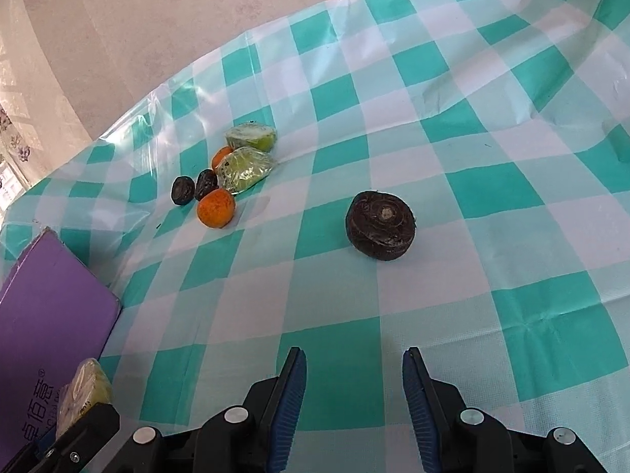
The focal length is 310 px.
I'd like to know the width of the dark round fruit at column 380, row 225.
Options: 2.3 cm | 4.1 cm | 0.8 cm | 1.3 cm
4.1 cm
